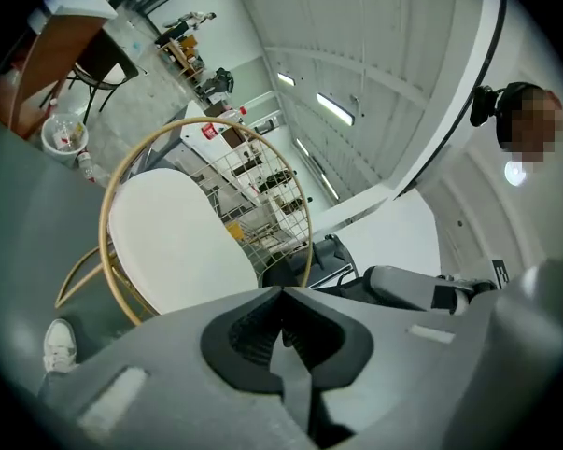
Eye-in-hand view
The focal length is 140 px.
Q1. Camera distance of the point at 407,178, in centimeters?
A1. Around 173.7 cm

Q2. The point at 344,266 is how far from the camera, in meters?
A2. Around 1.537 m

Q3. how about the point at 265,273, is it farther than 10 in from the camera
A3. Yes

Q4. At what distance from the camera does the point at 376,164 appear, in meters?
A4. Around 2.404 m

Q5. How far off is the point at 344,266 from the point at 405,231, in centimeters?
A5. Around 219.7 cm

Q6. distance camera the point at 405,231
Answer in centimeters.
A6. Around 249.3 cm

